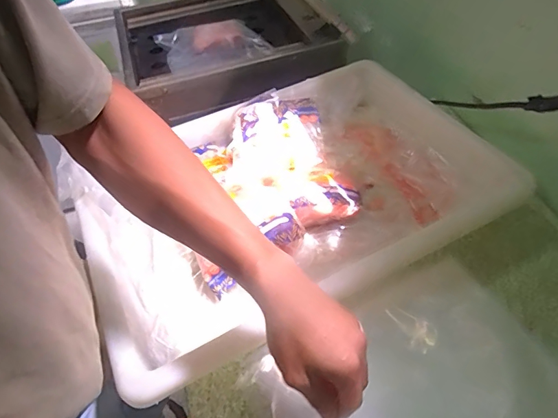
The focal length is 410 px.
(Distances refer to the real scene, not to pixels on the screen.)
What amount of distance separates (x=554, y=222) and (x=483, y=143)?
15.7cm

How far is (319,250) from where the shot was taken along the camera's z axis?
0.592 metres

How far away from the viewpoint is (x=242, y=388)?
48.0 cm

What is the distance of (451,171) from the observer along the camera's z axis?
0.657 meters

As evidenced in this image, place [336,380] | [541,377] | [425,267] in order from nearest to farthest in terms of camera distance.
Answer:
[336,380]
[541,377]
[425,267]

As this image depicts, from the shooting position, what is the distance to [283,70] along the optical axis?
95.4cm

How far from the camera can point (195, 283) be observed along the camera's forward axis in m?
0.581

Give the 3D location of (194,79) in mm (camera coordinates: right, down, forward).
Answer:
(-197, -306, 983)

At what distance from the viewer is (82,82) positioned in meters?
0.315

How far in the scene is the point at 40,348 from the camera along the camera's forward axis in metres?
0.310

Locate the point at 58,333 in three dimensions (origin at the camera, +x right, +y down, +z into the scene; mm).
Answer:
(-170, 97, 330)

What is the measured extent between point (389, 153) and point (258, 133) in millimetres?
238

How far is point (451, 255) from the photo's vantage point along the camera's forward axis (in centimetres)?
57.1

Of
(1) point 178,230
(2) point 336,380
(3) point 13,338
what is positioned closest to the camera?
(3) point 13,338

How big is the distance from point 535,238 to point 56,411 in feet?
1.986

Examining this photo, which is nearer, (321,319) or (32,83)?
(32,83)

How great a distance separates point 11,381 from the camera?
0.291 metres

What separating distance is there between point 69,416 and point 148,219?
0.171 metres

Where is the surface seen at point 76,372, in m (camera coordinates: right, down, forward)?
(-0.168, 0.136, 0.353)

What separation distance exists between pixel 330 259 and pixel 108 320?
296 millimetres

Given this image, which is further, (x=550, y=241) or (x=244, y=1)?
(x=244, y=1)

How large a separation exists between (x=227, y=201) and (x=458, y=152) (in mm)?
447

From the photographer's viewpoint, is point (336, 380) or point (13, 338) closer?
point (13, 338)
